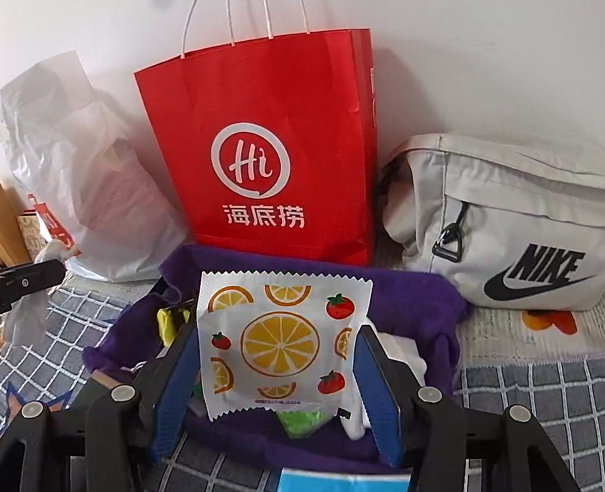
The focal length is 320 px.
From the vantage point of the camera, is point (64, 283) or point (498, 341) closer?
point (498, 341)

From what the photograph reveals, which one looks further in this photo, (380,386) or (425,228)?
(425,228)

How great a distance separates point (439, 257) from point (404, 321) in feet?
0.246

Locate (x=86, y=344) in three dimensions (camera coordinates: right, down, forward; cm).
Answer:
(-27.7, 12.9, 33.8)

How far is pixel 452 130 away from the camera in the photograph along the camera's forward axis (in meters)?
0.357

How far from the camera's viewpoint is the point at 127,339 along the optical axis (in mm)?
306

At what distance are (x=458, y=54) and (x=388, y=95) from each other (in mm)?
106

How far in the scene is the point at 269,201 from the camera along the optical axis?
1.111 feet

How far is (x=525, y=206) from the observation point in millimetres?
259

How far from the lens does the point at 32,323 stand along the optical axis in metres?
0.147

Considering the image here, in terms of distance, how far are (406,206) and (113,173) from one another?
0.345m

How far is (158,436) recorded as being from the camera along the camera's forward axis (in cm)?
5.9

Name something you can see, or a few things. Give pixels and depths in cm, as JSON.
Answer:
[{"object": "fruit-print packet", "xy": [283, 348], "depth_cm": 11.3}, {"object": "purple cloth bin", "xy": [417, 306], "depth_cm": 31.9}, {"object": "red paper bag", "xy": [270, 163], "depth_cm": 31.0}]

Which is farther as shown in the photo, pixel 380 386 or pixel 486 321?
pixel 486 321

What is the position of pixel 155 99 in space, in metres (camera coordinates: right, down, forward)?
(-0.152, -0.155, 0.291)

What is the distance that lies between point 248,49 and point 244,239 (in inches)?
8.66

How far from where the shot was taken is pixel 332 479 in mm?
169

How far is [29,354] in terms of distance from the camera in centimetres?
31.9
